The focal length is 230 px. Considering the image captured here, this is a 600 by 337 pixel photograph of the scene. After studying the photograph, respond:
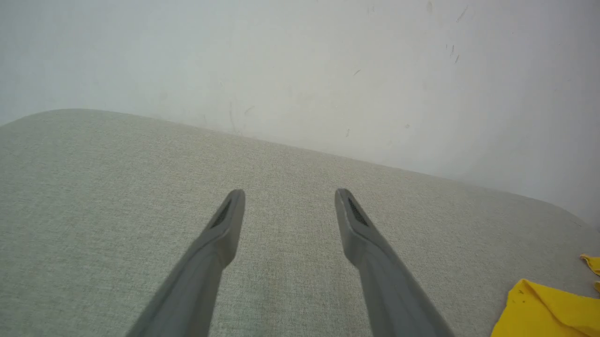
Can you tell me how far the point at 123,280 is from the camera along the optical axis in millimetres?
158

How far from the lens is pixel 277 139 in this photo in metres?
0.547

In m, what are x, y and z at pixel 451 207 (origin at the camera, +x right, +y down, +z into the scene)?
(0.227, 0.043, 0.338)

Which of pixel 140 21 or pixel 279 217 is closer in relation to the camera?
pixel 279 217

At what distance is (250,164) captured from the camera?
1.024ft

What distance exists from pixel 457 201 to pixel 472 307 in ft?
0.671

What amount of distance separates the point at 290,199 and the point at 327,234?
0.198 feet

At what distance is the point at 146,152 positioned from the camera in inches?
11.21

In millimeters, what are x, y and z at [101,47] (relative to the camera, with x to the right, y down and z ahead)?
(-392, -261, 434)

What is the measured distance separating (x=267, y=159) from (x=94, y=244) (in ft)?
0.697

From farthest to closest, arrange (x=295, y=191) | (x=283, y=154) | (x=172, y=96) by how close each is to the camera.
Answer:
(x=172, y=96) → (x=283, y=154) → (x=295, y=191)

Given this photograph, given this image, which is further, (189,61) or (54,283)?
(189,61)

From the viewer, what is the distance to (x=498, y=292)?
221mm

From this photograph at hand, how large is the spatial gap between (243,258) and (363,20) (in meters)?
0.441

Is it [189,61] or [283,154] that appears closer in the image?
[283,154]

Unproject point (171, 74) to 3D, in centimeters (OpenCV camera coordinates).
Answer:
(-26.2, -21.6, 46.5)

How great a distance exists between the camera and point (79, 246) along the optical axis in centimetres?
16.9

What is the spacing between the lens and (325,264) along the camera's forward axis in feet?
0.671

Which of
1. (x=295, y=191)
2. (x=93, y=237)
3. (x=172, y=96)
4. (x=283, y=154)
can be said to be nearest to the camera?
(x=93, y=237)

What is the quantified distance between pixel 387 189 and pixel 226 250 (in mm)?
299

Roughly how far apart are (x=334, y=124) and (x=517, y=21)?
1.266 ft

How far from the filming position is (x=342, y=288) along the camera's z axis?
19.0 centimetres

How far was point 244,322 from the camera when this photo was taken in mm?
156
